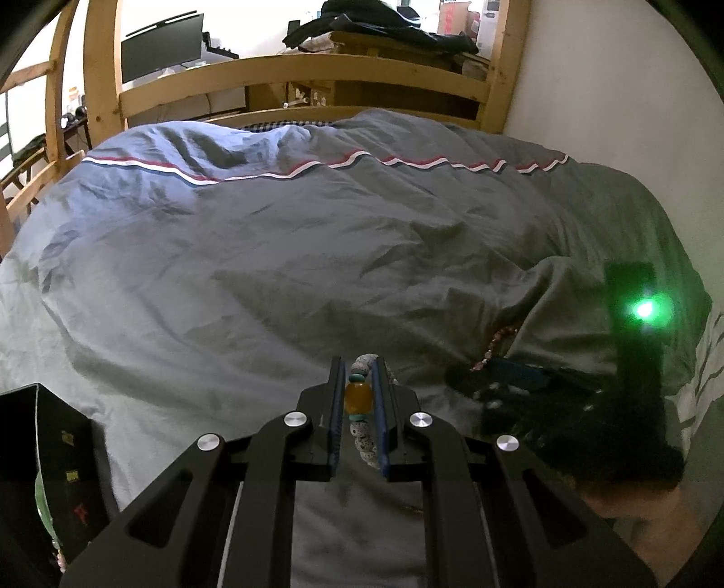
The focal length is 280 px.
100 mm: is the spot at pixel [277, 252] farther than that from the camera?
Yes.
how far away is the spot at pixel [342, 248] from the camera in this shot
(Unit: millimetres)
236 mm.
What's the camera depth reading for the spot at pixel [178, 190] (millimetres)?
283 mm.
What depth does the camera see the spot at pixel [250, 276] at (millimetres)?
203 mm.
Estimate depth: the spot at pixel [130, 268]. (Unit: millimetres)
199 mm.
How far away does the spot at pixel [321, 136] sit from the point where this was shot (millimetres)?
393 mm.
